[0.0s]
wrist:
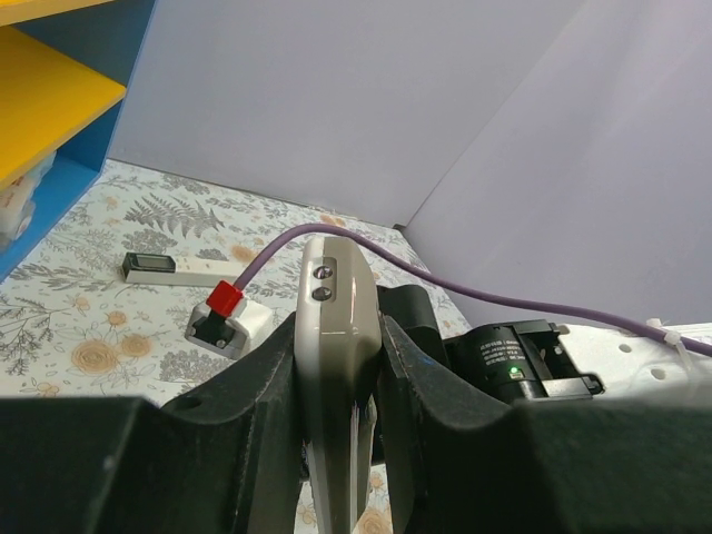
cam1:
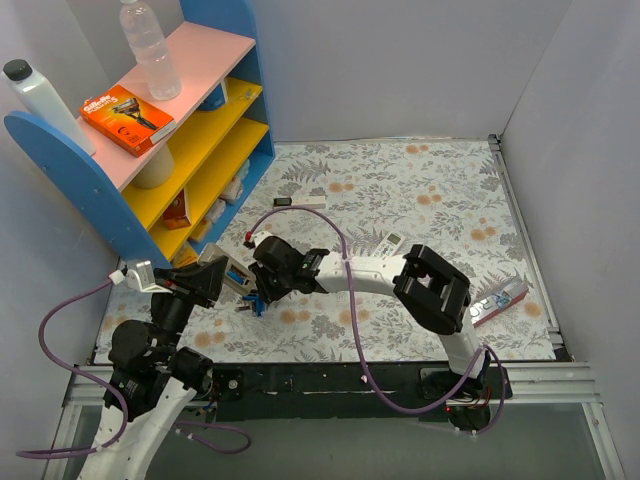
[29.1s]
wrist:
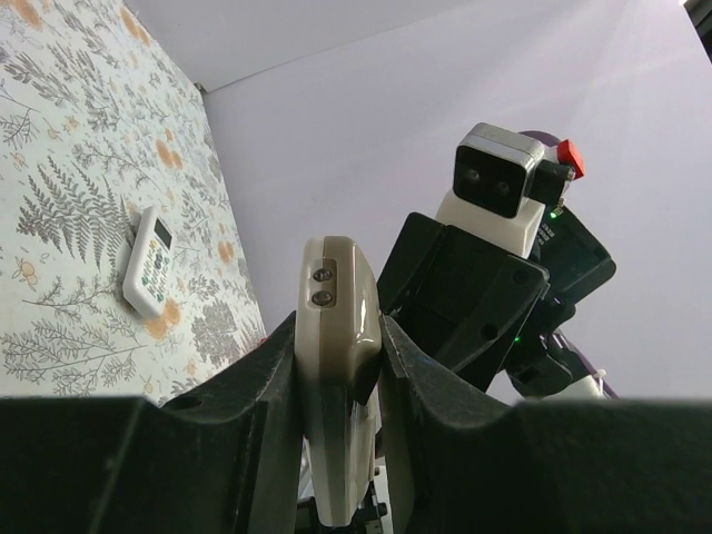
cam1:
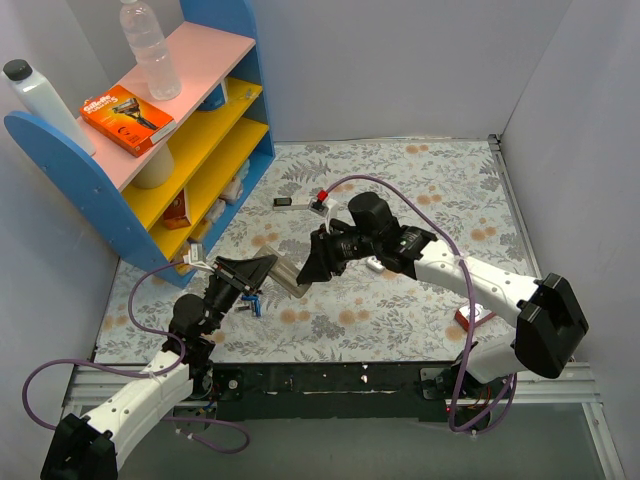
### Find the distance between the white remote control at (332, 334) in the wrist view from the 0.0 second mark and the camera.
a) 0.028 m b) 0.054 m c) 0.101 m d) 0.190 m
c)

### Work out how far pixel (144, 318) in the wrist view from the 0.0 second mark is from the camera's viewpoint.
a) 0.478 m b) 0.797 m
a)

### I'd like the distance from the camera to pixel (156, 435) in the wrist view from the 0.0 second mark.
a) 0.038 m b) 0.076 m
a)

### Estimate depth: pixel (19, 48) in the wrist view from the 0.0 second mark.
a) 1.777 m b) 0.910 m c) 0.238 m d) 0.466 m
d)

